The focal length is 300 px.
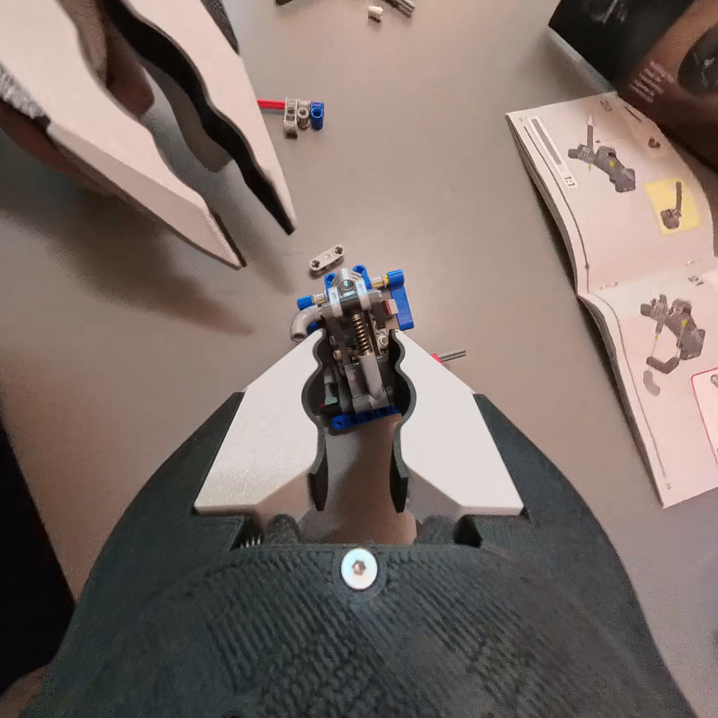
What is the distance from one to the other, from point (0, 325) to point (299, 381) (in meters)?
0.19

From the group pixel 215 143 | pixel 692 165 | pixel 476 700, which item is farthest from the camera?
pixel 692 165

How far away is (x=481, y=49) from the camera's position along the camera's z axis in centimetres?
21.4

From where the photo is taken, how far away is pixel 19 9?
8.6 centimetres

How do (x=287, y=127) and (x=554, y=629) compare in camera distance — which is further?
(x=287, y=127)

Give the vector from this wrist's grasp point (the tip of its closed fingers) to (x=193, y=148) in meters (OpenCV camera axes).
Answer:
(-0.087, -0.096, 0.005)

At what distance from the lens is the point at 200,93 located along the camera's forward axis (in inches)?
4.41

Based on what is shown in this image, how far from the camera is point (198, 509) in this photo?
0.06 metres

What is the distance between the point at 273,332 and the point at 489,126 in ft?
0.66

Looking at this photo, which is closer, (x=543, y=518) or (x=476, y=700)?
(x=476, y=700)

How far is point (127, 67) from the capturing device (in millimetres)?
140

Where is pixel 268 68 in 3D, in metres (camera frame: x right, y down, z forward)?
(-0.060, -0.193, 0.200)

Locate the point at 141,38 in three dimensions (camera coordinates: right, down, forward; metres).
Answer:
(-0.077, -0.114, 0.107)

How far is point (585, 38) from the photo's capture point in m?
0.21

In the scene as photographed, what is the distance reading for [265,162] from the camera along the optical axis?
0.12 m

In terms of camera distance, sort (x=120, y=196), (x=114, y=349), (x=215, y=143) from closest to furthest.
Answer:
(x=120, y=196) < (x=215, y=143) < (x=114, y=349)

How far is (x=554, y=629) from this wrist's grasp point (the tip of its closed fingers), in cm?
12.5

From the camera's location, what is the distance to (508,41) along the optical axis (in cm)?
21.6

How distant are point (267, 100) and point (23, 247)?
16.8cm

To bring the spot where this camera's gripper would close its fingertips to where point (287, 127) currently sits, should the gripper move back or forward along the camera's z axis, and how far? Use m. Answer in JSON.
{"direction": "forward", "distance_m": 0.035}

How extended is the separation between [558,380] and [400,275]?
0.389 feet

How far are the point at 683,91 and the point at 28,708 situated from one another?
36.4cm

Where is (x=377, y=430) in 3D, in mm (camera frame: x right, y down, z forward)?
(11, 41, 173)

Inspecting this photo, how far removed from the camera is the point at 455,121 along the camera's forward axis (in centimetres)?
20.5

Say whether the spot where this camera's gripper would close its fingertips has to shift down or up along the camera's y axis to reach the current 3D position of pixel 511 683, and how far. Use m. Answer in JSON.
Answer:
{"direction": "down", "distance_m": 0.056}

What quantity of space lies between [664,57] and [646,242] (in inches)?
4.42

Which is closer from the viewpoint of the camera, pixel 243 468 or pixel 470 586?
pixel 470 586
